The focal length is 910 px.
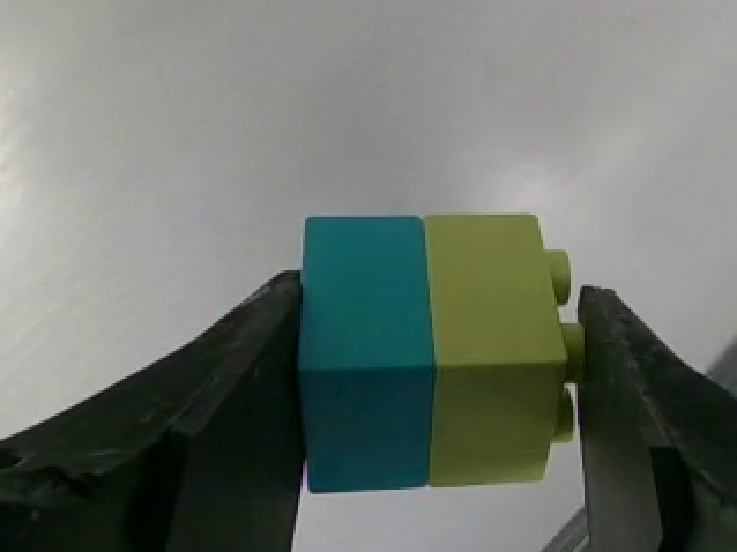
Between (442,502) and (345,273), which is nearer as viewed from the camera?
(345,273)

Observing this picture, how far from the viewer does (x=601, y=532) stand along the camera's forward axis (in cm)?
11.5

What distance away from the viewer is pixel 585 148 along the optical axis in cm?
33.9

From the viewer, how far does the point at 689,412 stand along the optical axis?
89mm

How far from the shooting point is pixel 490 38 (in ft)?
1.047

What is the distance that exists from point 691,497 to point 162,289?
25.0 cm

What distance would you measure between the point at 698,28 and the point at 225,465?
309 mm

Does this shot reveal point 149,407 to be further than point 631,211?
No

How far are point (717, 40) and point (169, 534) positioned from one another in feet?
1.084

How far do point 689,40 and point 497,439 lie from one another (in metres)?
0.262

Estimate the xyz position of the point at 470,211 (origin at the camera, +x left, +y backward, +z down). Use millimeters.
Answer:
(-37, -329, -24)

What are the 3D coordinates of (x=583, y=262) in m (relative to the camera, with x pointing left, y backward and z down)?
(-0.084, -0.347, -0.005)

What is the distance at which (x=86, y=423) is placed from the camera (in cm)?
9.2

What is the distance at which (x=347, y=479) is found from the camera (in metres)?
0.143

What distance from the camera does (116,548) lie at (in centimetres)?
7.2

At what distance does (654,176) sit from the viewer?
350 mm

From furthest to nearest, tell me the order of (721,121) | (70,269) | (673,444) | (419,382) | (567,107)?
(721,121) → (567,107) → (70,269) → (419,382) → (673,444)

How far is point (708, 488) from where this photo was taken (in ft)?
0.218

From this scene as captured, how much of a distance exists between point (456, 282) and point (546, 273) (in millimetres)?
14

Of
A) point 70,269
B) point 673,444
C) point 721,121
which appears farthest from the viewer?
point 721,121

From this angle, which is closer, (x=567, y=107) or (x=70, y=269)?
(x=70, y=269)

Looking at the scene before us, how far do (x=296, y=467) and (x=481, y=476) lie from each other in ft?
0.095

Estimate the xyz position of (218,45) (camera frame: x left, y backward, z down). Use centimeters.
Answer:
(4.7, -29.3, -7.4)
